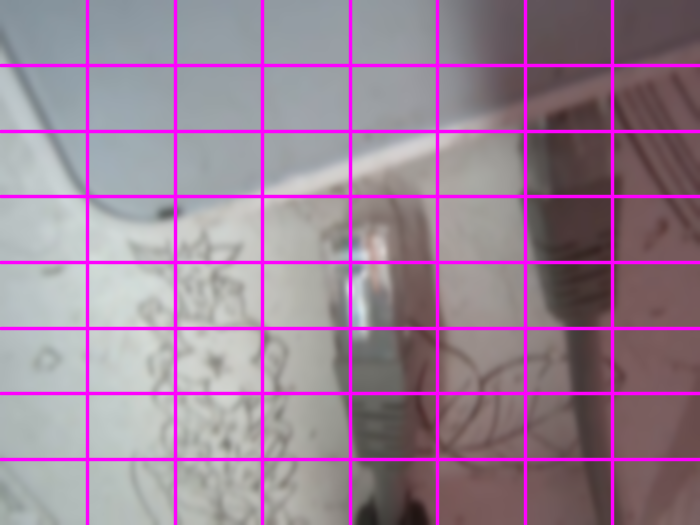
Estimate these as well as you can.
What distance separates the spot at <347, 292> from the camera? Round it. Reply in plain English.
From where the picture was taken, the spot at <347, 292> is about 7 centimetres away.
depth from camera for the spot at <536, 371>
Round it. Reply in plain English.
The estimated depth of the spot at <536, 371> from the camera is 9 centimetres.
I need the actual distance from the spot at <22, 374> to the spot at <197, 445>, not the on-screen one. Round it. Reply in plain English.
The straight-line distance between the spot at <22, 374> and the spot at <197, 445> is 3 centimetres.
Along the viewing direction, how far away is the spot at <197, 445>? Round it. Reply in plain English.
The spot at <197, 445> sits 9 centimetres from the camera.
